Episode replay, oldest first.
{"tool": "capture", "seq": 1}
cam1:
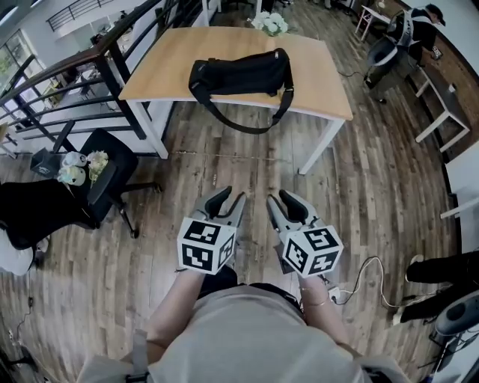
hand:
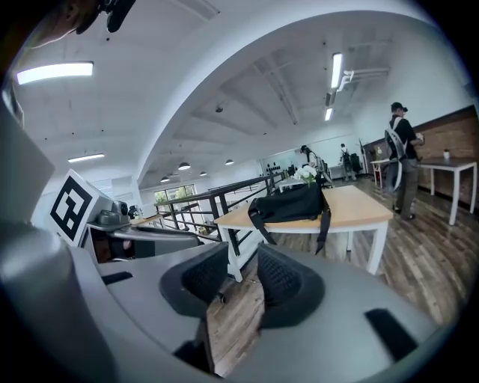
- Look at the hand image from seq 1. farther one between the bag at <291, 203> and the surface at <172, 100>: the surface at <172, 100>
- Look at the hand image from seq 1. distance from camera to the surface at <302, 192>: 1.9 ft
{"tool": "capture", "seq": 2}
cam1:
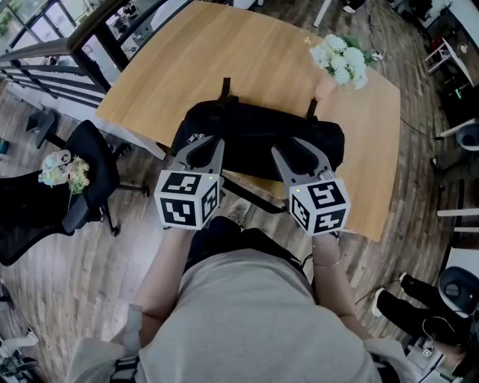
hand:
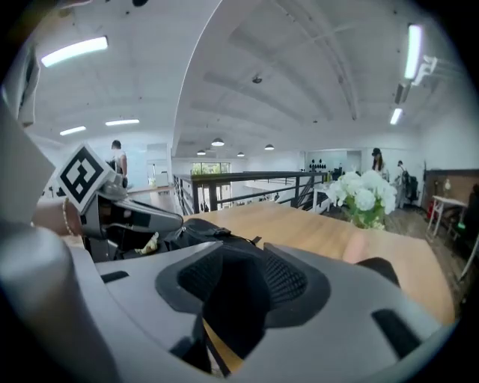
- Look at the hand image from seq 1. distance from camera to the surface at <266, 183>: 7.8 ft
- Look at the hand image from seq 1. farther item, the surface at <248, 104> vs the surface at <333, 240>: the surface at <248, 104>
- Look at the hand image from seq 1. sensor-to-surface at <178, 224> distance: 6.2 ft
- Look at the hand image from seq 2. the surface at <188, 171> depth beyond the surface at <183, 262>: 20.3 ft
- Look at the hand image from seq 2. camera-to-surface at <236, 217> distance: 2.2 ft
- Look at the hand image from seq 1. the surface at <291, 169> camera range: 13.2 ft
